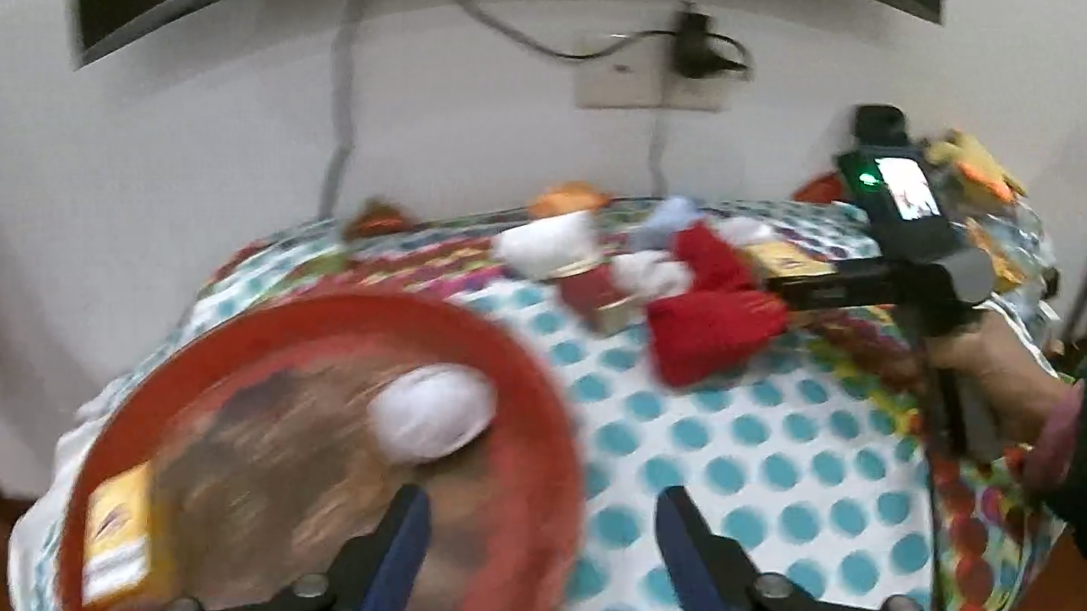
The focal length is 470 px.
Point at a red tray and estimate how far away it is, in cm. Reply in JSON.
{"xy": [530, 513], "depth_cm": 22.8}
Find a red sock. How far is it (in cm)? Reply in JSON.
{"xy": [704, 333], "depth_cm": 27.1}
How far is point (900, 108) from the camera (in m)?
0.456
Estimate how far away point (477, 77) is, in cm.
41.1
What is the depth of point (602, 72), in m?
0.420
